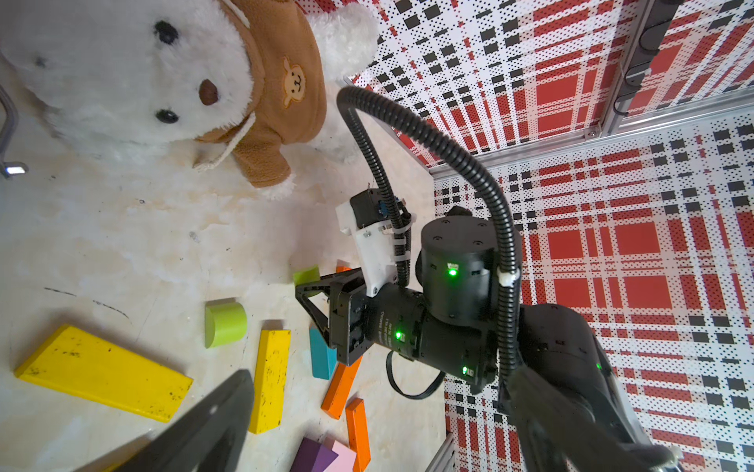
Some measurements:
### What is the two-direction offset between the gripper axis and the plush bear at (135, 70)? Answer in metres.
0.140 to the left; 0.097 up

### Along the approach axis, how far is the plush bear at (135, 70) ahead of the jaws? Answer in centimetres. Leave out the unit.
11.2

